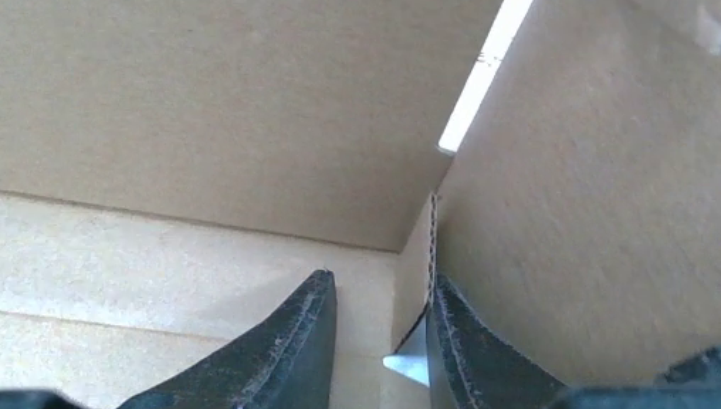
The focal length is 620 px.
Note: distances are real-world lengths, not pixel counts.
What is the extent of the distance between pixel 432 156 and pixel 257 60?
0.043m

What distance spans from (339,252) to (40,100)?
75 millimetres

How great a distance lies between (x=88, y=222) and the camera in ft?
0.493

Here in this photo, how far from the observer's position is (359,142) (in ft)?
0.440

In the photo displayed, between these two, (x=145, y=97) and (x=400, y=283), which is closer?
(x=145, y=97)

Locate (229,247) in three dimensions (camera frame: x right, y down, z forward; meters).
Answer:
(-0.032, 0.011, 0.155)

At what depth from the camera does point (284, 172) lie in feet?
0.465

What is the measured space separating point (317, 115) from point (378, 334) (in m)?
0.059

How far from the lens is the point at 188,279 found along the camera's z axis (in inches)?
5.91

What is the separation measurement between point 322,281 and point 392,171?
0.029 meters

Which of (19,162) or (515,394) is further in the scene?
(19,162)

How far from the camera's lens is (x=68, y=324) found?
140 millimetres

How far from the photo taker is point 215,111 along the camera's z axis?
0.422ft

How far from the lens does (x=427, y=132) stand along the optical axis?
0.131 m

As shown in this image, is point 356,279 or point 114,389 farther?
point 356,279

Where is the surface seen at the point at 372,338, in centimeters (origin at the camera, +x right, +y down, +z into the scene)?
(0.3, 3.4, 15.5)

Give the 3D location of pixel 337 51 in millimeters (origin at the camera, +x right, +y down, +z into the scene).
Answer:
(-4, -29, 116)

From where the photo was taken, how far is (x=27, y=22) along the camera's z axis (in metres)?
0.115

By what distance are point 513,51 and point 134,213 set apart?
0.097 metres

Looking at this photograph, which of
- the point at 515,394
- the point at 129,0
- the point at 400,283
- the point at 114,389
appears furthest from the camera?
the point at 400,283

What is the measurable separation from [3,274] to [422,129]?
9.8 centimetres

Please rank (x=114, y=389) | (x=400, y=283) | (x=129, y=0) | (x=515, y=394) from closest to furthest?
(x=515, y=394), (x=129, y=0), (x=114, y=389), (x=400, y=283)

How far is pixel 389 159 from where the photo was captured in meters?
0.138
